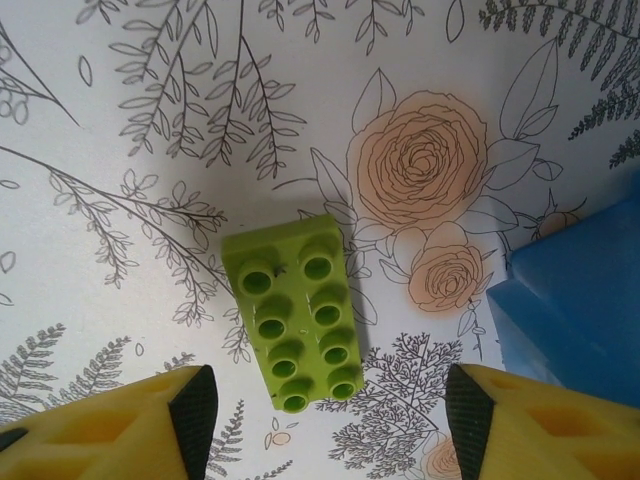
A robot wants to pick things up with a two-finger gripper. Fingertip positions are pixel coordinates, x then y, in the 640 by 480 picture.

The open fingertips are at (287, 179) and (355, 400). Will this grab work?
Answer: Yes

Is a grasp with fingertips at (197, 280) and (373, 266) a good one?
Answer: Yes

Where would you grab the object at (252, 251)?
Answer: [[214, 339], [383, 298]]

